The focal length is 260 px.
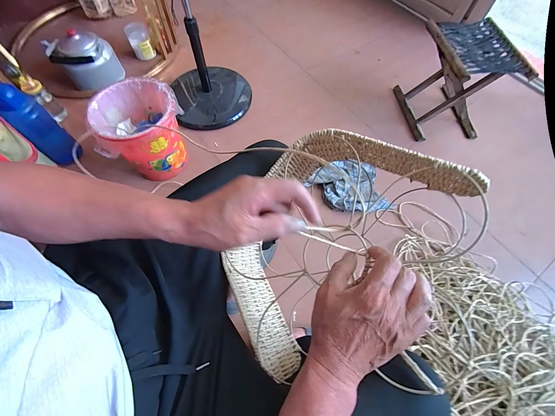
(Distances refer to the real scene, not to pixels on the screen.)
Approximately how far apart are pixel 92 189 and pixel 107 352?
17.0cm

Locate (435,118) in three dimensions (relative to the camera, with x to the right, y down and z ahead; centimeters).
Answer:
(65.8, -37.2, 110.0)

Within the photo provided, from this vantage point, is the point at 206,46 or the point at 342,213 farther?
the point at 206,46

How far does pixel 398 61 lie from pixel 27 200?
146.5cm

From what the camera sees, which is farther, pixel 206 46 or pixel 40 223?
pixel 206 46

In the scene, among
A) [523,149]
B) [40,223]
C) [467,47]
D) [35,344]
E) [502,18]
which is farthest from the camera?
[502,18]

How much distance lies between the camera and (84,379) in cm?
23.3

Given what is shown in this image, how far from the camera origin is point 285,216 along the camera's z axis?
290 mm

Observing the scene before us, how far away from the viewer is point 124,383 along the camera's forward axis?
0.27m

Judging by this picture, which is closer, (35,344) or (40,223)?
(35,344)

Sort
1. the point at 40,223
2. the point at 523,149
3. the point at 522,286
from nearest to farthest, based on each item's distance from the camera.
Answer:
the point at 40,223, the point at 522,286, the point at 523,149

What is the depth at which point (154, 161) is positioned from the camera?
0.86m

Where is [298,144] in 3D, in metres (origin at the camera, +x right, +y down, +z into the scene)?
(0.032, -0.097, 0.404)

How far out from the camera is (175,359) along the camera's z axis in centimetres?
31.8

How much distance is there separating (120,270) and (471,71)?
1.07 metres

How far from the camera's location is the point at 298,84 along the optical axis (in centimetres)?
121.6

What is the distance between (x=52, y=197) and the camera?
28.7 cm

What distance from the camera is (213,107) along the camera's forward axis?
3.538 ft

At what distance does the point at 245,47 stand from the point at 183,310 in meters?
1.32

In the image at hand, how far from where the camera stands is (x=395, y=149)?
34.3 centimetres

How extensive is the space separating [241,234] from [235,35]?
4.647ft

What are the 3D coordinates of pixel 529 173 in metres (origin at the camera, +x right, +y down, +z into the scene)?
(0.944, -0.131, 0.990)

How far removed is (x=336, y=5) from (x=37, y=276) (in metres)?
1.83
